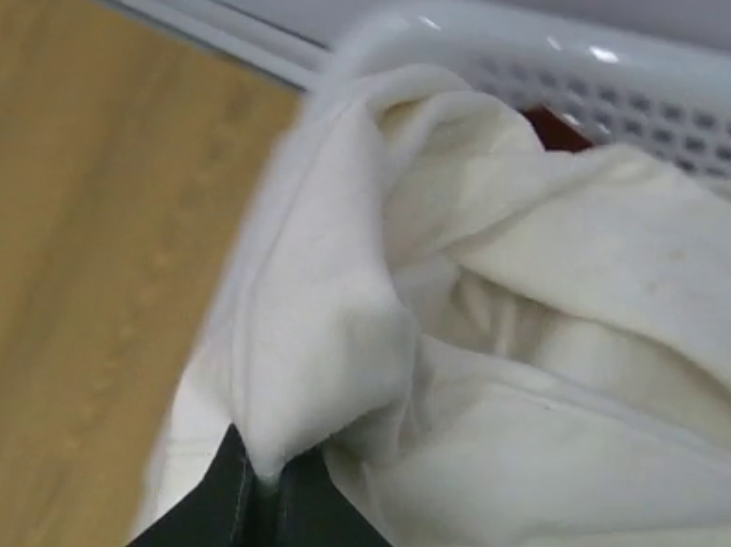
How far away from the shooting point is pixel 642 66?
9.38 inches

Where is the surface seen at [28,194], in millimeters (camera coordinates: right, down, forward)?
(-202, -48, 428)

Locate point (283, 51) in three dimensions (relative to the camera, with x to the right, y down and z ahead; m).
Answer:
(-0.045, -0.120, 0.405)

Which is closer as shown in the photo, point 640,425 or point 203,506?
point 203,506

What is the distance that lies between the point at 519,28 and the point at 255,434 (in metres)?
0.18

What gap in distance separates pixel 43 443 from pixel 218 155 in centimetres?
19.2

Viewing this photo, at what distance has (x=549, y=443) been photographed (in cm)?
18.1

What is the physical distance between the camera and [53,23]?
442mm

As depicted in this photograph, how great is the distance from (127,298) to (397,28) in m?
0.22

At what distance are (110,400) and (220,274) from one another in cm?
9.5

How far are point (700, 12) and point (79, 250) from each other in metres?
0.32

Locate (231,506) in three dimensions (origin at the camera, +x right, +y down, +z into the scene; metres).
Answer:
(-0.018, 0.032, 0.095)

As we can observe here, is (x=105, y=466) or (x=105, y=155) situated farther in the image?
(x=105, y=155)

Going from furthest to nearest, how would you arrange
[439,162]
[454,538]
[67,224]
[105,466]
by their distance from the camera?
1. [67,224]
2. [105,466]
3. [439,162]
4. [454,538]

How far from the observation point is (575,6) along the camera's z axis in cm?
27.7

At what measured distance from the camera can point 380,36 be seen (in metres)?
0.26

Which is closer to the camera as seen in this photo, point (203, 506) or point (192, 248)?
point (203, 506)

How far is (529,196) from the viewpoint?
0.708ft

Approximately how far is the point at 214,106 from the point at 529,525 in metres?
0.30

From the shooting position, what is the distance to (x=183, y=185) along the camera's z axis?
1.310ft

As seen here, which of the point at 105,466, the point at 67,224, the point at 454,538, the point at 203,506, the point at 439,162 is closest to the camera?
the point at 203,506

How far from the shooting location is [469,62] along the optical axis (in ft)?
0.88

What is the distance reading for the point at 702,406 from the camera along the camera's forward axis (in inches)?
8.66
